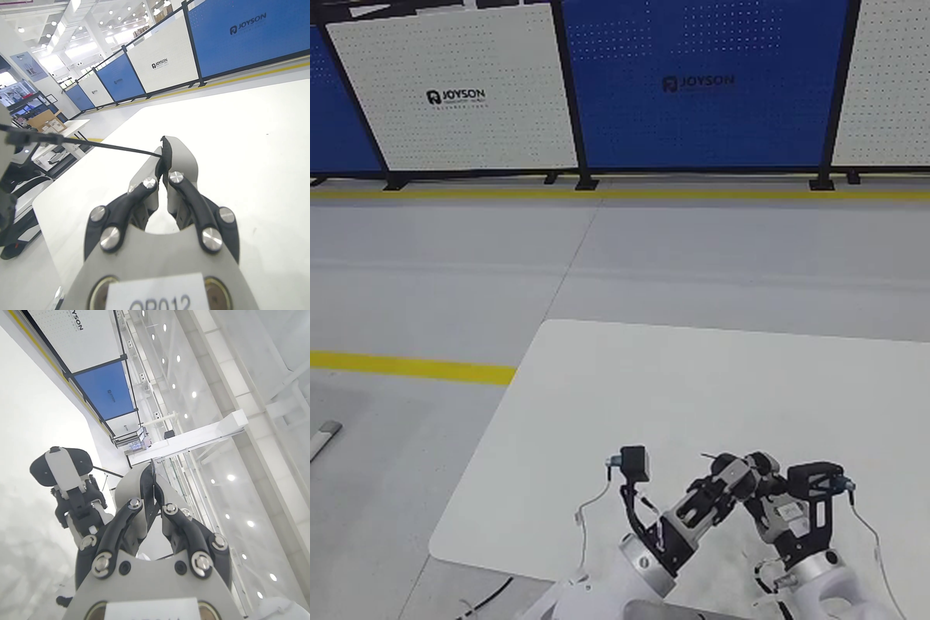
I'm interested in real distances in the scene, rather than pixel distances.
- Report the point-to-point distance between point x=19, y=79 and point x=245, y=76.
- Approximately 5.65 metres
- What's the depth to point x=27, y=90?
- Approximately 3.75 metres
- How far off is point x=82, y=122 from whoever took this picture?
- Approximately 1.39 metres
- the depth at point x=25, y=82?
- Approximately 3.76 metres
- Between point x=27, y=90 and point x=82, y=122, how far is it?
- Approximately 3.86 metres
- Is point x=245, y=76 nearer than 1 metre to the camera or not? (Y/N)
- N
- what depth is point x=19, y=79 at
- Approximately 3.92 metres
